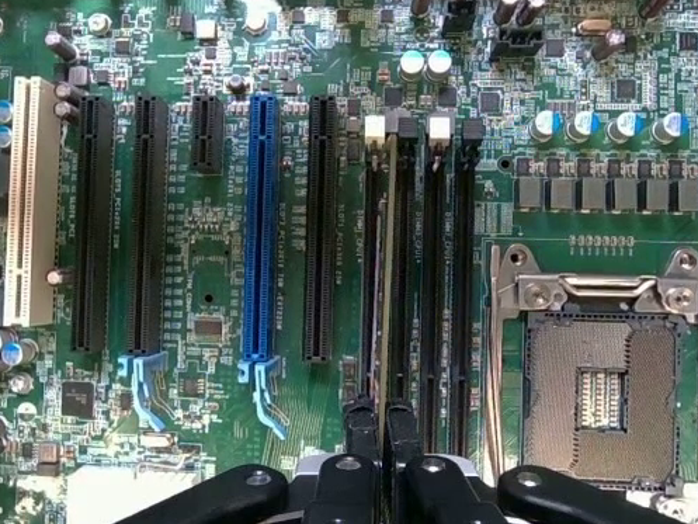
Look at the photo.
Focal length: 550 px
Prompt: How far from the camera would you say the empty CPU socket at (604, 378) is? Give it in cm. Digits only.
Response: 18.6

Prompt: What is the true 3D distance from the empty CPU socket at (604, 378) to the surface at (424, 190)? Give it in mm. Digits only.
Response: 87

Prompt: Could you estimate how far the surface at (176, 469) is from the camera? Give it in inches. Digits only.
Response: 7.5

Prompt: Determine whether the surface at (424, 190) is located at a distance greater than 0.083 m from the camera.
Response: yes

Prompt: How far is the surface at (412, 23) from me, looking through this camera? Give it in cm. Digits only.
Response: 19.5

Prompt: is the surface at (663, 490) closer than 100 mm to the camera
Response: no

